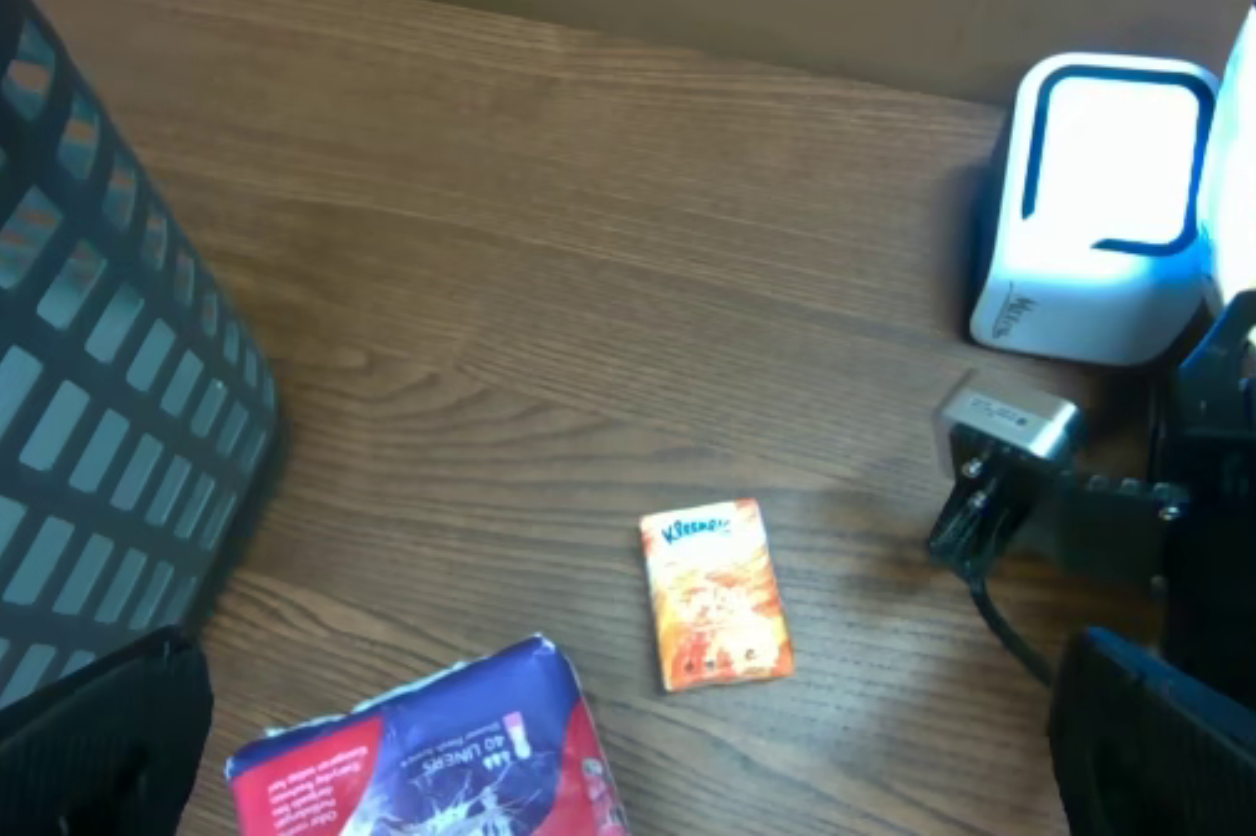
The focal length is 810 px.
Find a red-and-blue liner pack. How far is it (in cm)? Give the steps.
Position in the image: (466, 760)
Endpoints: (267, 736), (595, 736)
Span in pixels = 595 - 267 = 328 px
Real span ~ 12.6 cm
Depth = focal length * real span / span in pixels = 810 * 12.6 / 328 = 31.1 cm
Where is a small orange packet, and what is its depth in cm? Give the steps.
Position in the image: (707, 563)
Endpoints: (703, 505), (729, 680)
Span in pixels = sqrt((729 - 703)**2 + (680 - 505)**2) = 177 px
Real span ~ 7.2 cm
Depth = focal length * real span / span in pixels = 810 * 7.2 / 177 = 32.9 cm
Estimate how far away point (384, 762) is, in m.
0.293
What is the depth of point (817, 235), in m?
0.445
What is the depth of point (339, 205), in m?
0.473
